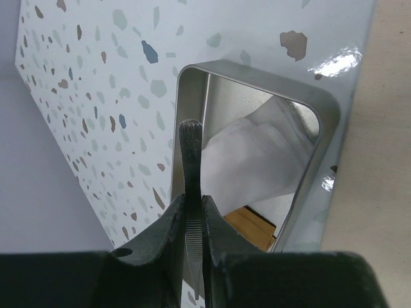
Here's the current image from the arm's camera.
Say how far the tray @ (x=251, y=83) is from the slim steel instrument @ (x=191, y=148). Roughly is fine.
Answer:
about 2 in
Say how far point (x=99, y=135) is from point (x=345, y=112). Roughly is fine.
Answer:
about 11 in
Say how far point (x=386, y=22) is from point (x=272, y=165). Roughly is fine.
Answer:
about 3 in
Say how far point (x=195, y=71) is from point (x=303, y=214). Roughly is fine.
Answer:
about 4 in
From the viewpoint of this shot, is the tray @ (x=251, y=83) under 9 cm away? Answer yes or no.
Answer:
no
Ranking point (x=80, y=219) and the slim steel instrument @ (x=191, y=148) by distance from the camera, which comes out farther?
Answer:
point (x=80, y=219)
